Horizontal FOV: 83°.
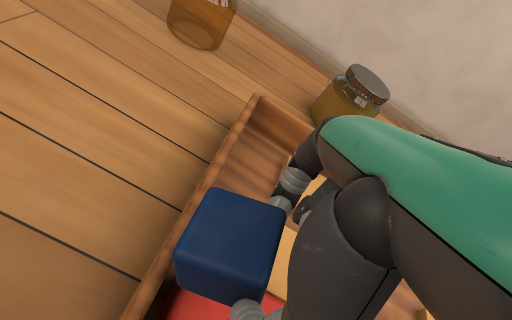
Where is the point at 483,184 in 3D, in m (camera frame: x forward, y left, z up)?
(0.070, -0.055, -0.006)

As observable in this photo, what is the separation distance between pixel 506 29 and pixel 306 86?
8.719 feet

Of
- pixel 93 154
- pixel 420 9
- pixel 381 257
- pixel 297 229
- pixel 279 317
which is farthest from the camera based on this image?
pixel 420 9

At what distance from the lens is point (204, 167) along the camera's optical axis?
1.339 feet

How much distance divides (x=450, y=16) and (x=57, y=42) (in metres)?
2.911

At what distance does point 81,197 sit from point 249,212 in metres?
0.210

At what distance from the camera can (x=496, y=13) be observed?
2.299m

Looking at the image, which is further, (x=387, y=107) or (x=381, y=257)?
(x=387, y=107)

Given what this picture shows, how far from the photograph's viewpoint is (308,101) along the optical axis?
674 millimetres

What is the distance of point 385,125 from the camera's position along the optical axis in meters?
0.117

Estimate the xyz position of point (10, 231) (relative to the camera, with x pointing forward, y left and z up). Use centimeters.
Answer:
(25.8, 21.8, -6.4)

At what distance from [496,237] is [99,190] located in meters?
0.340

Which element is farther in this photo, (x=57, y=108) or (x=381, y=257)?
(x=57, y=108)

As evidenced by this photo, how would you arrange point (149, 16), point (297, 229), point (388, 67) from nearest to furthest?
point (297, 229) → point (149, 16) → point (388, 67)

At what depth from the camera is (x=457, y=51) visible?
2.535 metres

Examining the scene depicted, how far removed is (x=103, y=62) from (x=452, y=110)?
10.776ft

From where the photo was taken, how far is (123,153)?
35.9 centimetres

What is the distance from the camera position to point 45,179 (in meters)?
0.298

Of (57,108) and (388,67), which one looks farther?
(388,67)

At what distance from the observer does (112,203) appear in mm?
316

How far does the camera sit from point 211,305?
0.241m

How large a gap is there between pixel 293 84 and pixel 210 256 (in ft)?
1.906

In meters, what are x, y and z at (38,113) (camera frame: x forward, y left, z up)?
(0.336, 0.252, 0.054)
